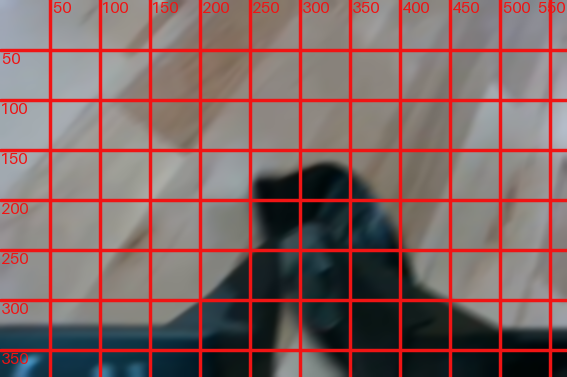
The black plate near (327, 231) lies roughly 3.4 cm from the fingertips.
